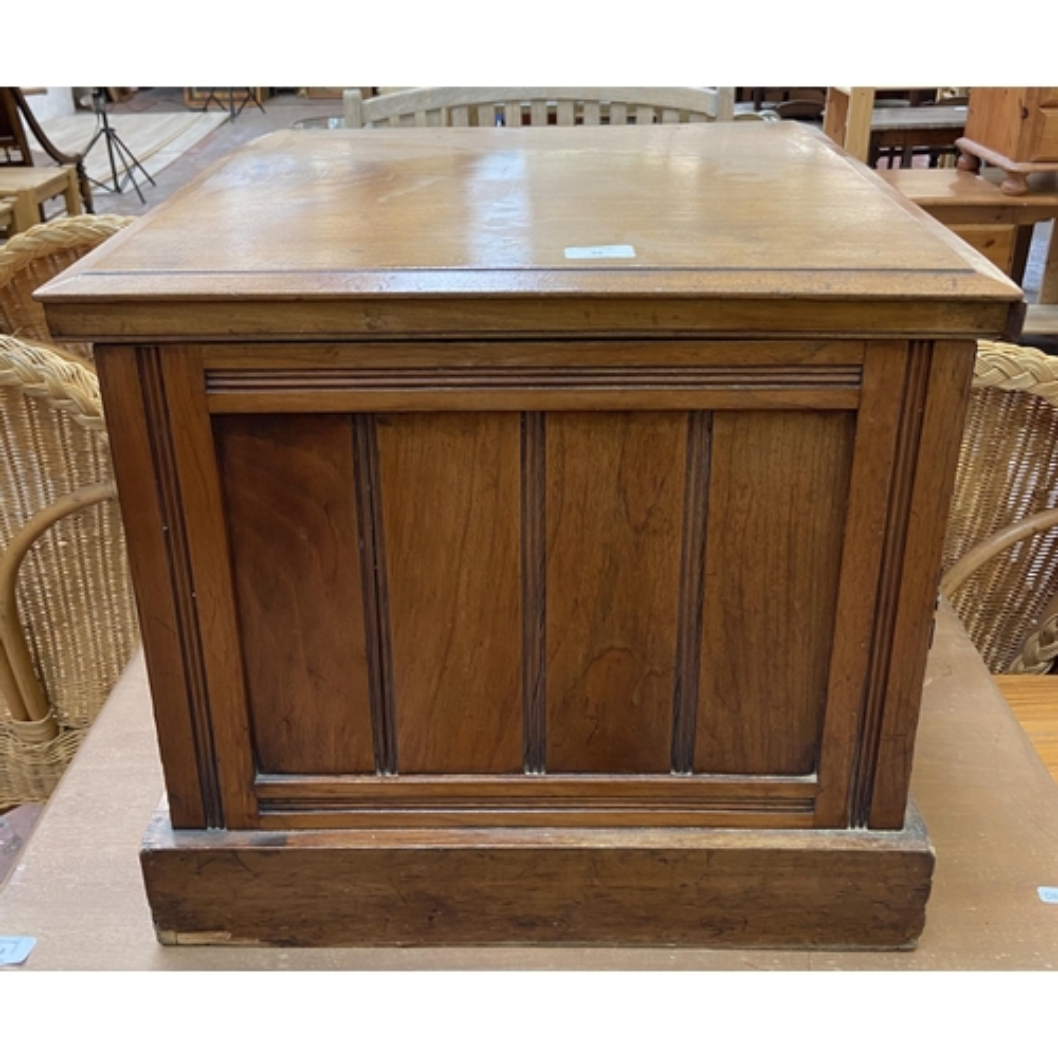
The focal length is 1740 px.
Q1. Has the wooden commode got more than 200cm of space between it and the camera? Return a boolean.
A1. False

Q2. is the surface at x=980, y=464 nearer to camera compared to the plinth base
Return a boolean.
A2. False

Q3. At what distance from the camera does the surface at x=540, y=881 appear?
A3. 104.7cm.

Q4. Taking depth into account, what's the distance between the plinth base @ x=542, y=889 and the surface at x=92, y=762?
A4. 35.8cm.

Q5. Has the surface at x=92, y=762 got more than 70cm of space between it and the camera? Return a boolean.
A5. True

